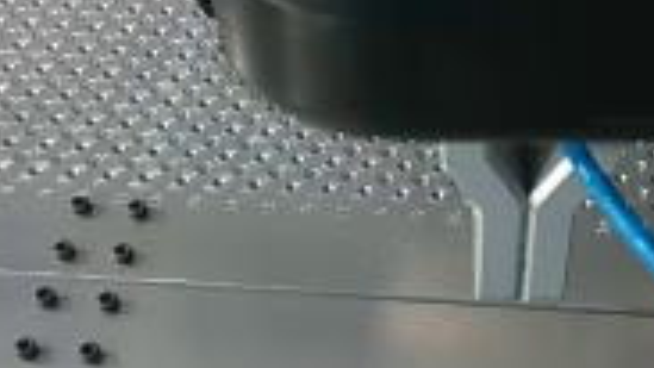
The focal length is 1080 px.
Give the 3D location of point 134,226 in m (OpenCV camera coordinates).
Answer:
(-0.100, 0.023, 0.582)

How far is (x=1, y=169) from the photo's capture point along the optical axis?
617 millimetres

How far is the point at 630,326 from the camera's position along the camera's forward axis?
0.519 m

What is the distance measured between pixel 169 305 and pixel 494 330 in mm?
161

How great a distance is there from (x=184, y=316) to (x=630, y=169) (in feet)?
0.833

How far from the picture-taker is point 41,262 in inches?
22.44

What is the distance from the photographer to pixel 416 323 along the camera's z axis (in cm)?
53.0

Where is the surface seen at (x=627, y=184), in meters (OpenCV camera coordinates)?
(0.165, 0.000, 0.584)

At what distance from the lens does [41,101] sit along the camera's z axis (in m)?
0.651

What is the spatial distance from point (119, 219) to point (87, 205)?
0.78 inches

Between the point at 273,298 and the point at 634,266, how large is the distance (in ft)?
0.607

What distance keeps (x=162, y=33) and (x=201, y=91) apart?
2.35 inches

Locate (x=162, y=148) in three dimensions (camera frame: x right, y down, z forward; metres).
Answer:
(-0.091, -0.020, 0.621)

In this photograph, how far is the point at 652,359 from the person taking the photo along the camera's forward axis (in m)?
0.507

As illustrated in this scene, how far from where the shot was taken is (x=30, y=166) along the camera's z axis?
0.617 metres

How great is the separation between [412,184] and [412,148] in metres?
0.027

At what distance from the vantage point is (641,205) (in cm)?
57.2

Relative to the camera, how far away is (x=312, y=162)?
0.606 meters
